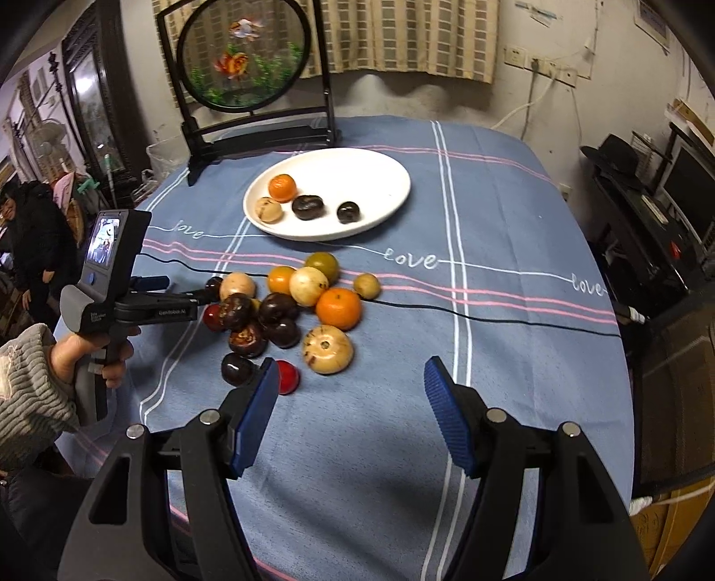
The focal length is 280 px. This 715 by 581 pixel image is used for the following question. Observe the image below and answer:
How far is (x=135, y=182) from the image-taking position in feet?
3.744

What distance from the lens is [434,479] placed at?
0.587ft

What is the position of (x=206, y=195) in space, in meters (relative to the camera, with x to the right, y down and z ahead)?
(-0.296, -0.194, 0.471)

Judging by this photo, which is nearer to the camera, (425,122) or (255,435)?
(255,435)

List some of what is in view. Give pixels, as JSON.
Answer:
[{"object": "red fruit", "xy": [286, 377]}]

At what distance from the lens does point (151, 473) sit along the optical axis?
5.0 centimetres

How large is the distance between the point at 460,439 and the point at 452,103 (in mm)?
1216

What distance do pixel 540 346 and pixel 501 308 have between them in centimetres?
6.1

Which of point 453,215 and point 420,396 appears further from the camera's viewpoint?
point 453,215

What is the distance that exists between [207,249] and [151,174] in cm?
133.6

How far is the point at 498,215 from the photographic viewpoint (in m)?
0.354

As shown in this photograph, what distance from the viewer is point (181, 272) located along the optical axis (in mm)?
348

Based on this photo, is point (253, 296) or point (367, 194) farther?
point (367, 194)

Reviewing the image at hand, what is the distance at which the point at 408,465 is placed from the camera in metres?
0.190

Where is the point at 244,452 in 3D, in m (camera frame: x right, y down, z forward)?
(-0.033, 0.049, 0.068)

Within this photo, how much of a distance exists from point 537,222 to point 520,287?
0.143m

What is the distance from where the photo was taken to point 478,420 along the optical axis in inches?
2.95

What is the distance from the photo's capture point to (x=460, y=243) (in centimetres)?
33.1
